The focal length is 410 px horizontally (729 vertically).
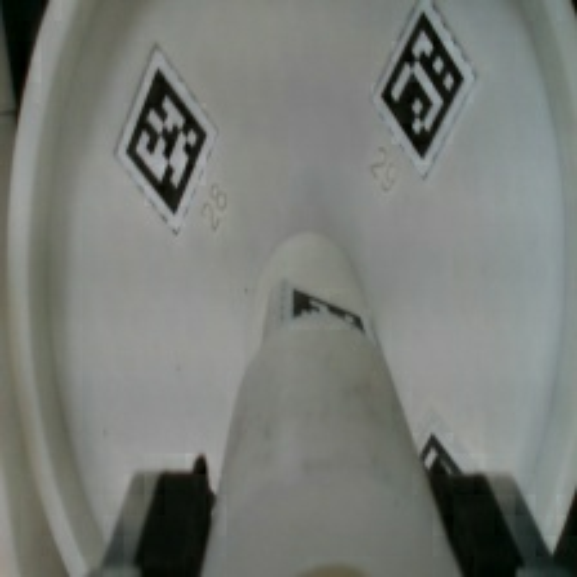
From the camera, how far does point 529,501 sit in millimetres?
160

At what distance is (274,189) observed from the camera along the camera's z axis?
0.145 metres

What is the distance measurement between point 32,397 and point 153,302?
0.144 feet

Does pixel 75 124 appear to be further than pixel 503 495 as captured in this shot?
Yes

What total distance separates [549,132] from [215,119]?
4.56 inches

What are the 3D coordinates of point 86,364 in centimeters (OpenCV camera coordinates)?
(-7.7, 1.7, 15.2)

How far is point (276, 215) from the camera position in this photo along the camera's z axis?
0.146 metres

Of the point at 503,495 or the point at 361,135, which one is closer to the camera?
the point at 503,495

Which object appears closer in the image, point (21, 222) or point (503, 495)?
point (503, 495)

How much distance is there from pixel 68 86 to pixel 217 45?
0.162 feet

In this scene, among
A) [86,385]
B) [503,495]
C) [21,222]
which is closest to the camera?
[503,495]

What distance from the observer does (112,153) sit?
14.2 centimetres

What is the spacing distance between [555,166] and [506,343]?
0.129ft

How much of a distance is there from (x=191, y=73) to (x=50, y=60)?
0.139 feet

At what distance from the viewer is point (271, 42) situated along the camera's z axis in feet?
0.451

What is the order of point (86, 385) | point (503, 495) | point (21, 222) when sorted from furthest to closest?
point (86, 385)
point (21, 222)
point (503, 495)

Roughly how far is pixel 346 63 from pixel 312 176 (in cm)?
2.4

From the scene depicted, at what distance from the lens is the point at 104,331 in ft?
0.495

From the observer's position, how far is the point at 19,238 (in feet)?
0.434

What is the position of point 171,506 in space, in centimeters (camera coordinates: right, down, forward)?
(-2.3, 2.4, 7.9)

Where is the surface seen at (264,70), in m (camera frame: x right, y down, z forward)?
(-0.010, -0.041, 0.139)

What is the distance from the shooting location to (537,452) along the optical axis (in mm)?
159

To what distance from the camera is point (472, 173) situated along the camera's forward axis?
145 millimetres
